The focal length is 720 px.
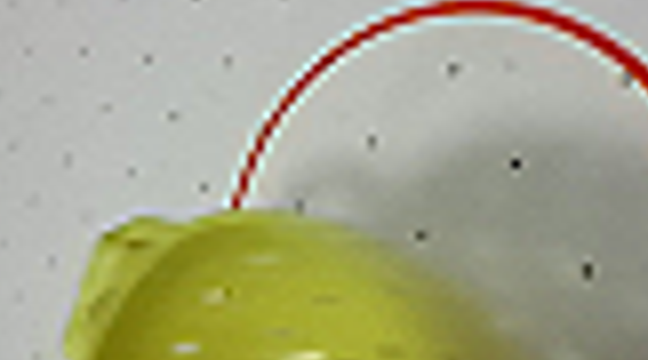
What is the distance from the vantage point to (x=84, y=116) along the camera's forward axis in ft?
0.820

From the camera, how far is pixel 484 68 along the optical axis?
151 millimetres

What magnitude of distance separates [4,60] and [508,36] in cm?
21.6

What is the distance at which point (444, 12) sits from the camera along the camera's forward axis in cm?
15.9

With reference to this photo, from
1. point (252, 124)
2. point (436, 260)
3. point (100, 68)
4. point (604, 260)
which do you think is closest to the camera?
point (604, 260)

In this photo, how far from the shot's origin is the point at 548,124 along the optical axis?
0.140m

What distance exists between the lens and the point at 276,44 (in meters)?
0.192

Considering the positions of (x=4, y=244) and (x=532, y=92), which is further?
(x=4, y=244)

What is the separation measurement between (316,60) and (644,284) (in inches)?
3.73

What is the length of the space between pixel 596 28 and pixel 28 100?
0.213 meters

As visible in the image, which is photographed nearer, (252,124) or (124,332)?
(124,332)

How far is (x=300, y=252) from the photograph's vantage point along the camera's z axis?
0.133 metres

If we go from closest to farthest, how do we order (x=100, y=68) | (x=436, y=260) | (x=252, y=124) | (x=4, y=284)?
(x=436, y=260)
(x=252, y=124)
(x=100, y=68)
(x=4, y=284)

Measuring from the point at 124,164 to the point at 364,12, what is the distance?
0.100 metres

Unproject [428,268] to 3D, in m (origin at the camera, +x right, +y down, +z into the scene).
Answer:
(0.023, 0.019, 0.156)

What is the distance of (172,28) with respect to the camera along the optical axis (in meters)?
0.222

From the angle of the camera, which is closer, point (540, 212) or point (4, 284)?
point (540, 212)

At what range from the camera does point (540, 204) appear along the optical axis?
0.459 ft

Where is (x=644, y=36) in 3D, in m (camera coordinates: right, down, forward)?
(0.058, -0.026, 0.130)

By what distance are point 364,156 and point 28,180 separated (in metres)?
0.156

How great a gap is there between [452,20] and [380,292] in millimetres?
64

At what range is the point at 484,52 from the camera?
0.496 ft

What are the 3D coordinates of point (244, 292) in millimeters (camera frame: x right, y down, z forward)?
(-16, 23, 146)
